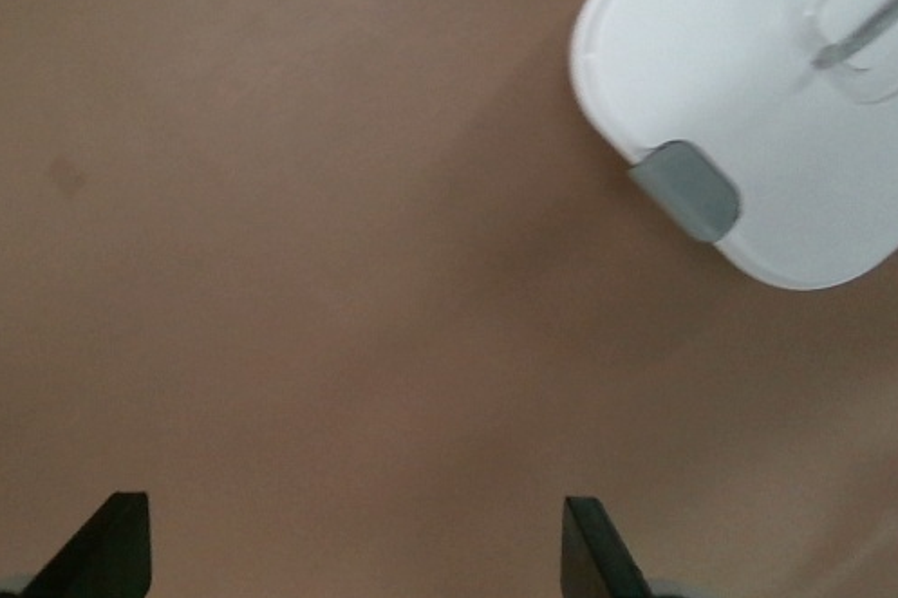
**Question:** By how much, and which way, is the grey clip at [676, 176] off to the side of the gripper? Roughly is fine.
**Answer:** The side-to-side move that centers the gripper on the grey clip at [676, 176] is 0.16 metres right.

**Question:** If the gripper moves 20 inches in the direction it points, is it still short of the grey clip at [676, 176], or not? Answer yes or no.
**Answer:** No.

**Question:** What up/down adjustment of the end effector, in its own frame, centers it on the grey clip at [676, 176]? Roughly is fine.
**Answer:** The up/down offset of the grey clip at [676, 176] from the tool axis, in the end effector's frame, is 0.08 metres up.

